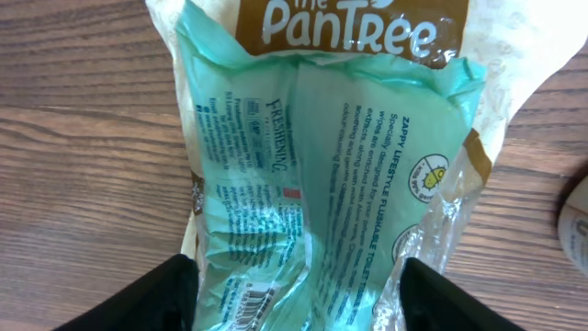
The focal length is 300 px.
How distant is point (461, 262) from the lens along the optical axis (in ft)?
0.489

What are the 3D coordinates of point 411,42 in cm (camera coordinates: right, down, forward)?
(3.5, -3.7, 8.9)

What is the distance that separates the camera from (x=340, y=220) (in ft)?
0.282

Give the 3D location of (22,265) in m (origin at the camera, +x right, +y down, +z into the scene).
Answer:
(-0.180, 0.065, 0.195)

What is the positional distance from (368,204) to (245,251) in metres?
0.047

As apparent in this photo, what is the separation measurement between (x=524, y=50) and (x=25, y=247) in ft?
0.925

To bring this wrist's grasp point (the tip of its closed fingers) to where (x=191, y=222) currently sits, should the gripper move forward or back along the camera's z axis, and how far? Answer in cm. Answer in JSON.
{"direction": "forward", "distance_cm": 6.5}

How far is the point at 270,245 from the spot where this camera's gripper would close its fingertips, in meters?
0.012

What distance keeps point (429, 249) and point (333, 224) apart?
0.074 meters

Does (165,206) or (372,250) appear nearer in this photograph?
(372,250)

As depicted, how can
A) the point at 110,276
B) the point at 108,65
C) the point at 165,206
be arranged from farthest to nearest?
the point at 110,276 > the point at 165,206 > the point at 108,65

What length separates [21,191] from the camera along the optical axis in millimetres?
172

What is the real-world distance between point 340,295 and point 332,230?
24 millimetres

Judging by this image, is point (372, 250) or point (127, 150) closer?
point (372, 250)

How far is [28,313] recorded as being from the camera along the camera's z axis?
0.214 metres

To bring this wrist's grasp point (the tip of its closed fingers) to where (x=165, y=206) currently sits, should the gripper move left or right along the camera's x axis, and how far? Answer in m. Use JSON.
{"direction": "left", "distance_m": 0.069}

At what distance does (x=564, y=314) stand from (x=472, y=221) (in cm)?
7.6

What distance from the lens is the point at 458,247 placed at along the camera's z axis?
0.146 m

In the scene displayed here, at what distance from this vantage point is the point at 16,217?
18.0 centimetres

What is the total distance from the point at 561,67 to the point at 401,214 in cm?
9.2

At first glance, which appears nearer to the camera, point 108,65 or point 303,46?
point 303,46

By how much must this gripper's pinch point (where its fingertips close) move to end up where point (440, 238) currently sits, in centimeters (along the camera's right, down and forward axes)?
(6.8, 0.0, 4.2)

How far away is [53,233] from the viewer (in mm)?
181

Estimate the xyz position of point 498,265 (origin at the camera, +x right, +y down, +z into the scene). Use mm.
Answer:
(101, 49, 147)

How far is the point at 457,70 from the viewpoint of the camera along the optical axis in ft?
0.278

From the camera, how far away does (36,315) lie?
21.4 centimetres

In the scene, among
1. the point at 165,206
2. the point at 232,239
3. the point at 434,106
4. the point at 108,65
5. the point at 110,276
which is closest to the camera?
the point at 434,106
